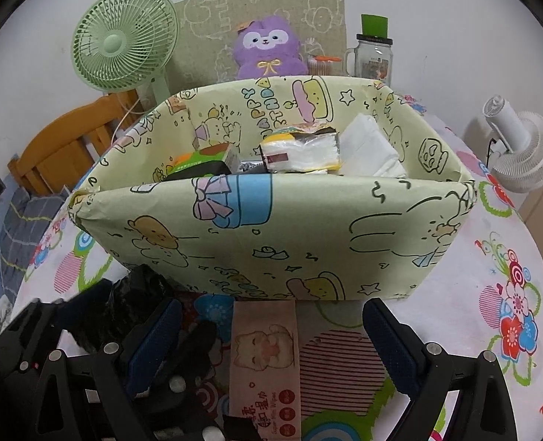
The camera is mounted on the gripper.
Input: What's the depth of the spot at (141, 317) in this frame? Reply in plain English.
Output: The camera is 10.5 cm from the spot at (141, 317).
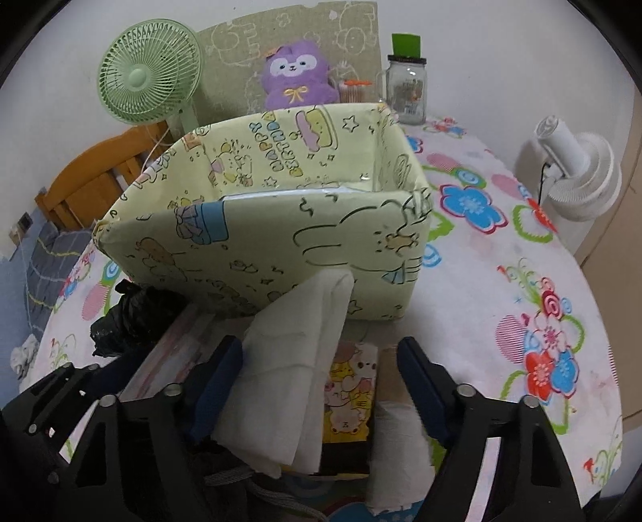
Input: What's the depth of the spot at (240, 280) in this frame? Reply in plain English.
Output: The camera is 13.1 cm from the spot at (240, 280).
